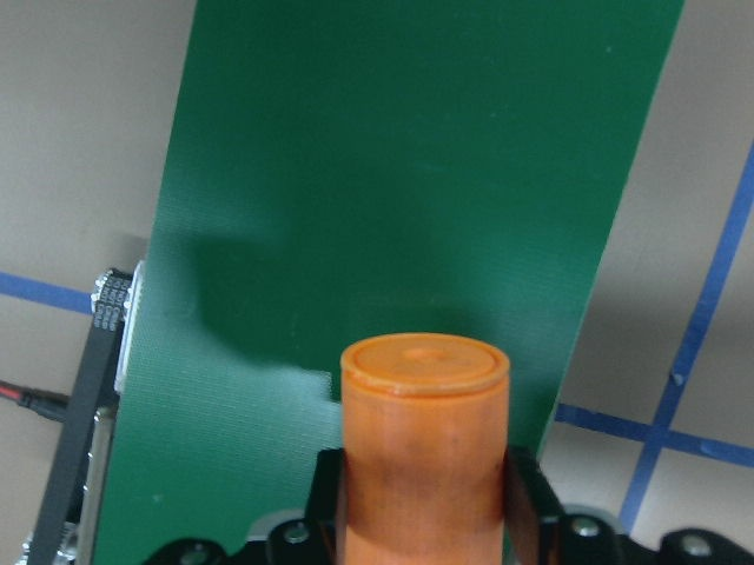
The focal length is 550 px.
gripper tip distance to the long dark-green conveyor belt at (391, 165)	10 cm
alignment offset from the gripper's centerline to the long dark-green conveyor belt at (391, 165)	left by 1 cm, up by 9 cm
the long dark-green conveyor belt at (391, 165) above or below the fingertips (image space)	above
